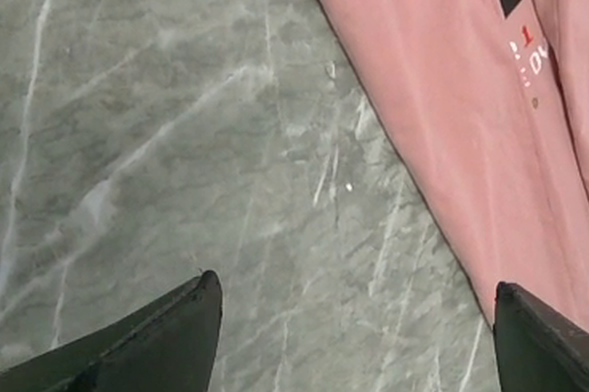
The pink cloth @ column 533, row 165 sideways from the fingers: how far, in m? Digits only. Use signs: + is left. -0.106
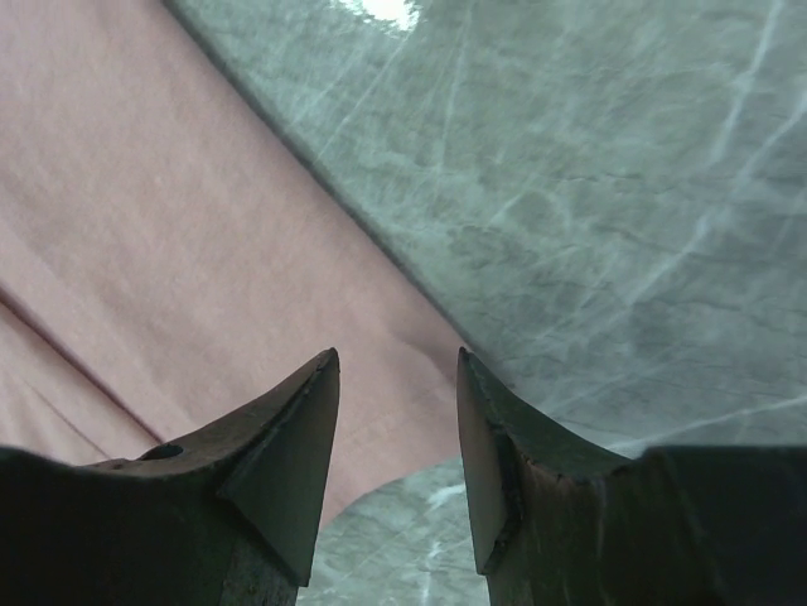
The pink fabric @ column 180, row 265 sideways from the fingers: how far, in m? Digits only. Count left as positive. 0.083
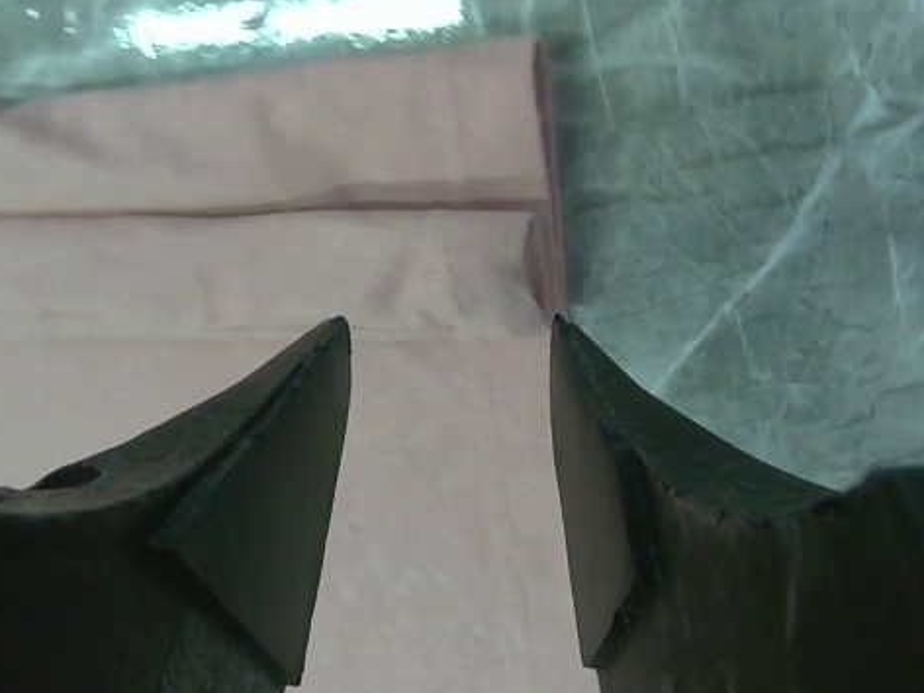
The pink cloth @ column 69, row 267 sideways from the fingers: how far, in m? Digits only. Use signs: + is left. 0.118
